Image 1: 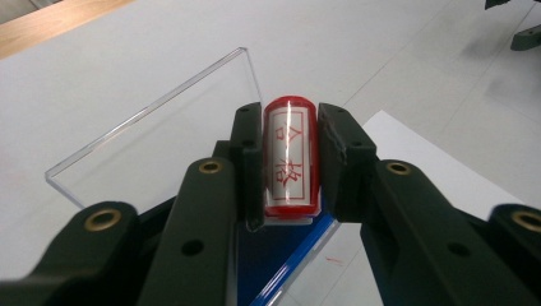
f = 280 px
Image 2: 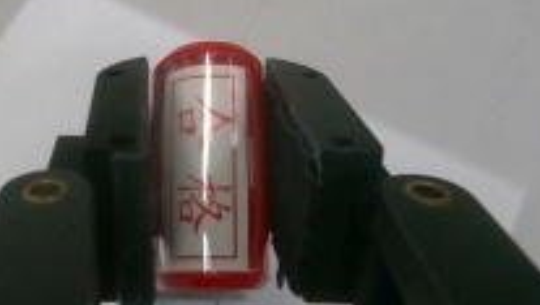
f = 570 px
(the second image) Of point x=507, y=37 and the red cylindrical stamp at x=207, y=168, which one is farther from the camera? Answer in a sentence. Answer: It would be point x=507, y=37.
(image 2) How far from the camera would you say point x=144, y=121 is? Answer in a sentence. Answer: The depth is 92 mm.
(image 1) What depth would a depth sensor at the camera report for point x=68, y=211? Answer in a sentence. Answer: It's roughly 212 mm from the lens.
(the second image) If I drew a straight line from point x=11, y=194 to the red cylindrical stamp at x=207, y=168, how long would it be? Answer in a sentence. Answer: It comes to 38 mm.
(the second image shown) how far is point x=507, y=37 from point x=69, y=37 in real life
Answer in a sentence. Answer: It's about 130 mm.
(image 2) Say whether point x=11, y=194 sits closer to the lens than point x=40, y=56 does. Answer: yes
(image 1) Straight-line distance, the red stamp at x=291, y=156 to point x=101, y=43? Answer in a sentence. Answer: It's about 313 mm.
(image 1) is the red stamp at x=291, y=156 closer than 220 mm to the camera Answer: yes
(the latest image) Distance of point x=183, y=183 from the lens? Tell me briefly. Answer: 102 mm, roughly.
